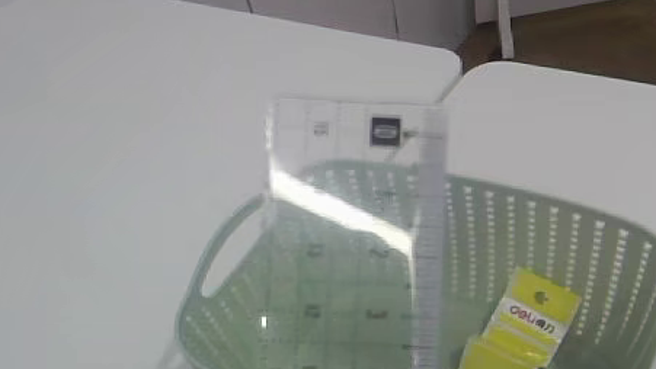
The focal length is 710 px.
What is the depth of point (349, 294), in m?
0.117
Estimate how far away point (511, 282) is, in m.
0.395
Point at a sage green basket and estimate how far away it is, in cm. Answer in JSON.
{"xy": [586, 272], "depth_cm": 36.0}
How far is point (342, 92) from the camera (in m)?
0.603
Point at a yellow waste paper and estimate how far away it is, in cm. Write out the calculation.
Position in the image: (517, 352)
Opposite edges: (485, 329), (544, 366)
Apparent size = sqrt((544 - 485)**2 + (366 - 329)**2) = 70 px
Real size ~ 3.7 cm
Distance from the camera = focal length * real size / apparent size = 710 * 3.7 / 70 = 37.5 cm
